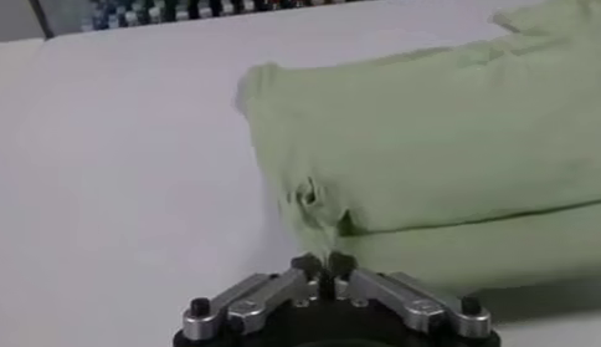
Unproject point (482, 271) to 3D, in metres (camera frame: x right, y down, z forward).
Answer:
(0.114, 0.061, 0.259)

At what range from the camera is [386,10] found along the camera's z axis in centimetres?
58.6

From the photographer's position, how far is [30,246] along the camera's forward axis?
0.982 feet

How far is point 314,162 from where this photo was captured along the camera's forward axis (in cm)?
34.7

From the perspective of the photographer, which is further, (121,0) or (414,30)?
(121,0)

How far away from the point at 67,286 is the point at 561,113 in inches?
17.01

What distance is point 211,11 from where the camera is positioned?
4.284 feet

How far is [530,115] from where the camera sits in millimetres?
379

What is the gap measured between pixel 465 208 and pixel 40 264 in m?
0.308

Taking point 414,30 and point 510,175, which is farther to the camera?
point 414,30

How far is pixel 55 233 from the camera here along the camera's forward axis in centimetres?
30.7

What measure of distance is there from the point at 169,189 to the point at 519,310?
26.4 cm

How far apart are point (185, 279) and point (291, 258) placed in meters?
0.071

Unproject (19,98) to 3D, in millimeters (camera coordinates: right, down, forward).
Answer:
(-323, -86, 462)

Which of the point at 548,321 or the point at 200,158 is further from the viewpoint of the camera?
the point at 200,158

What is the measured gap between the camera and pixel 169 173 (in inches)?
13.78

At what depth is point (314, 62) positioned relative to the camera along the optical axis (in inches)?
19.03

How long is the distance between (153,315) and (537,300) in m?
0.236

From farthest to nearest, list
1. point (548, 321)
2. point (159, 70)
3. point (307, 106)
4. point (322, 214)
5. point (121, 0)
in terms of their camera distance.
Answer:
point (121, 0) > point (159, 70) > point (307, 106) > point (322, 214) > point (548, 321)

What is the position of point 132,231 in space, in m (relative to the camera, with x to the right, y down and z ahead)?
(-0.126, 0.043, 0.305)

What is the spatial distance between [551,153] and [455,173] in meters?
0.086

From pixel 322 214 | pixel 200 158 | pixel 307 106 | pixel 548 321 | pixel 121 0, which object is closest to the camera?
pixel 548 321

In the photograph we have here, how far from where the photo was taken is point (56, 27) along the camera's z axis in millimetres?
1184
